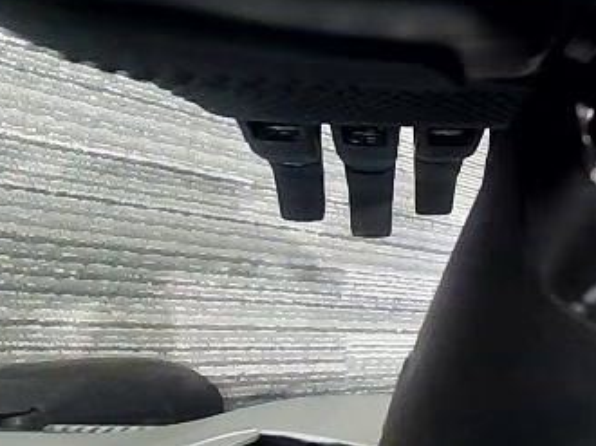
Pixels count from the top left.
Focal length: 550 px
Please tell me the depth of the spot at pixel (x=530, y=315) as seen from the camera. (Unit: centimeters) about 5.6cm
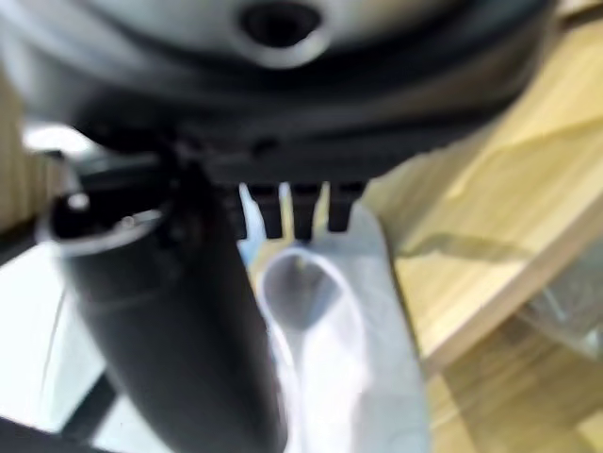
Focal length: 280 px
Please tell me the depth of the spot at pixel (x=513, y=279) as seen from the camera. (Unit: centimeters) about 13.2cm
